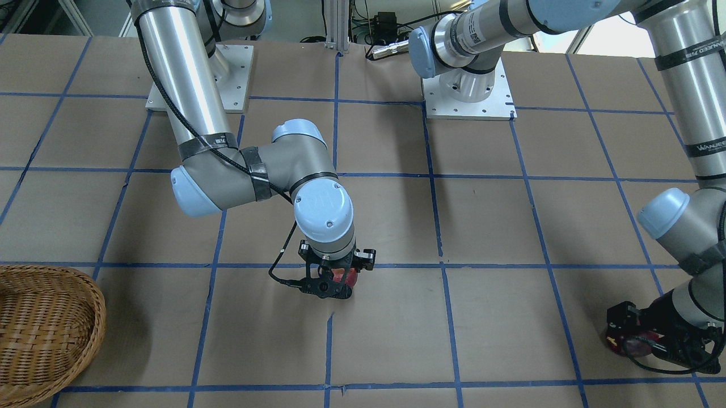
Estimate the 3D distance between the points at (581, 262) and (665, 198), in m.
0.331
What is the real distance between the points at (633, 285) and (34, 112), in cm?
151.5
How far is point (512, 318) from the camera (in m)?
0.817
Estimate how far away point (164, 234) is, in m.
0.870
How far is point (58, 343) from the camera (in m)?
0.735
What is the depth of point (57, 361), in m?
0.718
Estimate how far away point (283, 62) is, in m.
1.158
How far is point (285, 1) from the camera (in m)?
2.347
